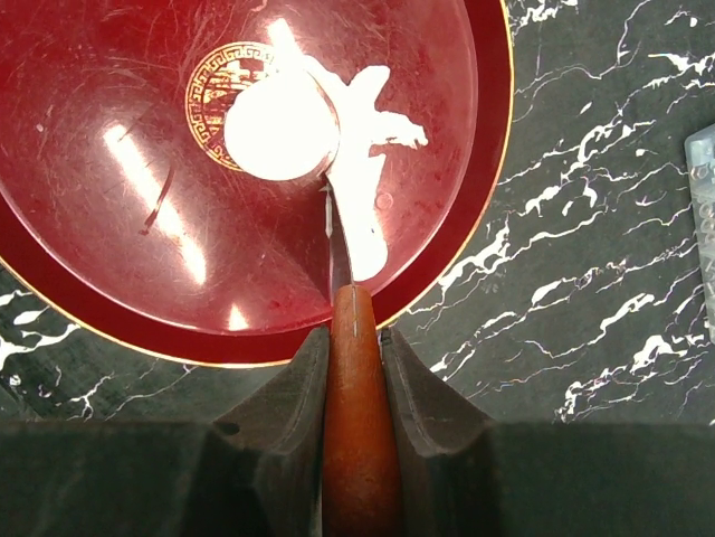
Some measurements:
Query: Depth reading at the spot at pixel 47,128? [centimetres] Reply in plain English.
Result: Estimated at 25.3 centimetres.
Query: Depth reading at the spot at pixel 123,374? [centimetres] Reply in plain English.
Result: Estimated at 30.9 centimetres.
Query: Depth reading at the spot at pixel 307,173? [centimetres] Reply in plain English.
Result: Estimated at 28.9 centimetres.
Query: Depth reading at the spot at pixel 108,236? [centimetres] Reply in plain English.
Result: Estimated at 27.5 centimetres.
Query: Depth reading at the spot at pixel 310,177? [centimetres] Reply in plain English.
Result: Estimated at 29.0 centimetres.
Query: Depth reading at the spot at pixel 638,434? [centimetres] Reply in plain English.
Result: Estimated at 3.4 centimetres.
